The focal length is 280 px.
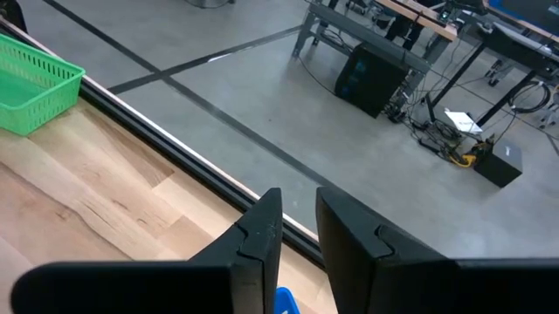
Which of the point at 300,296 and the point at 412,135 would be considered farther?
the point at 412,135

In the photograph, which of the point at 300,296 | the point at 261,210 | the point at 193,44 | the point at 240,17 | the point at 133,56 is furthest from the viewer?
the point at 240,17

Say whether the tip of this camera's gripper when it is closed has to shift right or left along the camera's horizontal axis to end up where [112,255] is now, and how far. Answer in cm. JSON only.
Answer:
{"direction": "left", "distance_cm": 18.3}

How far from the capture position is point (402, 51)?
2.346m

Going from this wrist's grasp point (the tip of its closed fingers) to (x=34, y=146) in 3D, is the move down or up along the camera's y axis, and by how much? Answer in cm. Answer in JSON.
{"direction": "up", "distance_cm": 2.8}

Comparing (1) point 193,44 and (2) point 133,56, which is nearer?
(2) point 133,56

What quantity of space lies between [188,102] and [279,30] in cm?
188.7

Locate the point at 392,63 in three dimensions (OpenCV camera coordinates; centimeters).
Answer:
(91.8, -72.9, 227.0)

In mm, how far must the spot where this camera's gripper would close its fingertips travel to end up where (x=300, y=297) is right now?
266

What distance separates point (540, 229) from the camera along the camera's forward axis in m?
2.198

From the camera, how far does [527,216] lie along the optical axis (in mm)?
2275

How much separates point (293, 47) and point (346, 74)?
84.6 cm

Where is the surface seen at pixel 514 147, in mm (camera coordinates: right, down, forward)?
(2249, -59, 2679)

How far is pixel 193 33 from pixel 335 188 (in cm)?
188.9

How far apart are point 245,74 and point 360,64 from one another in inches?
38.10

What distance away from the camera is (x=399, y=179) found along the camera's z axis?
208.1cm

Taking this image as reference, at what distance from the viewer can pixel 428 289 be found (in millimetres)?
43

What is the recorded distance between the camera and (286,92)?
238.0 centimetres

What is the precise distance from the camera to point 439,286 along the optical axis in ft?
0.134

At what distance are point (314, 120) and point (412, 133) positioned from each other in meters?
1.056

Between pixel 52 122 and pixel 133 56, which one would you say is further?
pixel 133 56

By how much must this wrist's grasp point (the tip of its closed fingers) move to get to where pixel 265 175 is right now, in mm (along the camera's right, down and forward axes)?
(-80, 107, 1543)

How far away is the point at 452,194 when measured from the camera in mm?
2159

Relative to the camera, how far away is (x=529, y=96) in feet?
8.133

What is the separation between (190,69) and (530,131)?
13.943ft

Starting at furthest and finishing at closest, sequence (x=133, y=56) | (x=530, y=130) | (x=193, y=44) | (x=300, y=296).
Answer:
(x=530, y=130)
(x=193, y=44)
(x=133, y=56)
(x=300, y=296)

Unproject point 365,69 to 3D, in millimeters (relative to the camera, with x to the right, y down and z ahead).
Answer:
(738, -716, 2393)
